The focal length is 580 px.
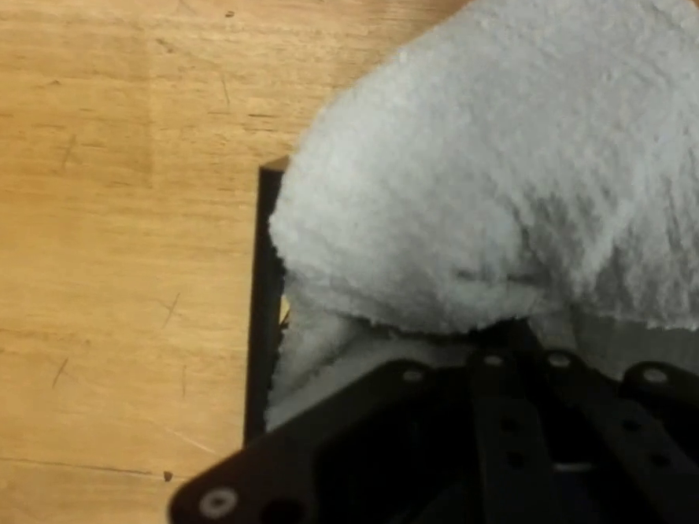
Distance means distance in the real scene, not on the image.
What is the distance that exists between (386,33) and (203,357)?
0.18 meters

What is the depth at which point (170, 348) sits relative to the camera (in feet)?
0.96

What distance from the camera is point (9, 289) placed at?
293 mm

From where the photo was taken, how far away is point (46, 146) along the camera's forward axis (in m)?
0.28

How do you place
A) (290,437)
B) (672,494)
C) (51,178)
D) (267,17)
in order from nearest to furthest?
(672,494) → (290,437) → (267,17) → (51,178)

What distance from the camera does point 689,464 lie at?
0.276ft

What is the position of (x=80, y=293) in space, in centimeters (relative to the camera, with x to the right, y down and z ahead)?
(-13.0, 1.5, 29.1)

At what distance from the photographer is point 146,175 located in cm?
27.4

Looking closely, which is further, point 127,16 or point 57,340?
point 57,340

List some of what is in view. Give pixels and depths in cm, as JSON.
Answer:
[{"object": "white cloth", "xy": [575, 152], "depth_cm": 12.8}]

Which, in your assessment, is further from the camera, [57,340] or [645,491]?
[57,340]

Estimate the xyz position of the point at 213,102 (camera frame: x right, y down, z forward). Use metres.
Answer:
(-0.061, -0.072, 0.264)

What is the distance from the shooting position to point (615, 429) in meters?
0.09

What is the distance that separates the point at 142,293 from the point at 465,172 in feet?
0.68

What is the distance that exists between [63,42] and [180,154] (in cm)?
6.8

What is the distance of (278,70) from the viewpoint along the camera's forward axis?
0.847 ft

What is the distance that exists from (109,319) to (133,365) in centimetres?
2.6

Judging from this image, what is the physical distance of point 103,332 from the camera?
295mm
